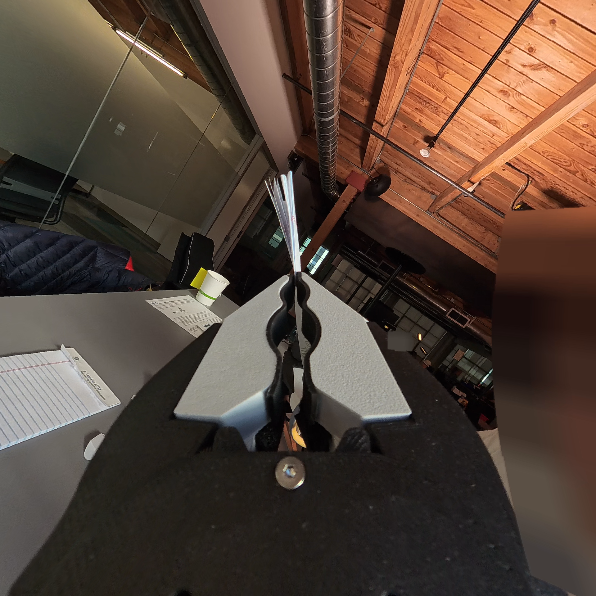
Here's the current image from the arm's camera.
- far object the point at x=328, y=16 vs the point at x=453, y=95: The point at x=453, y=95.
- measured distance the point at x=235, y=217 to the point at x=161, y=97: 7.7 feet.
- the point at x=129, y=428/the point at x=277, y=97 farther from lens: The point at x=277, y=97.
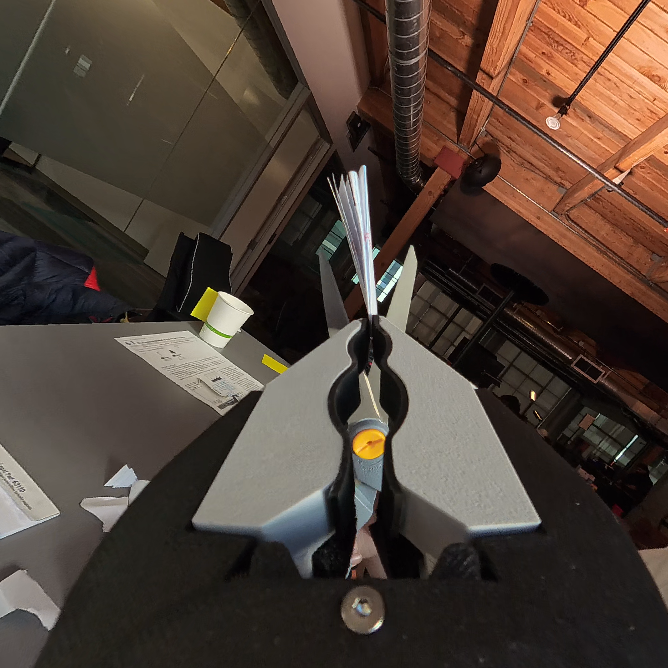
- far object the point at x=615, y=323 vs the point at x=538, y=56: The point at x=615, y=323.
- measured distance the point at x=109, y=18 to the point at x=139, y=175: 2.7 feet.
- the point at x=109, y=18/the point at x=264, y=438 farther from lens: The point at x=109, y=18.
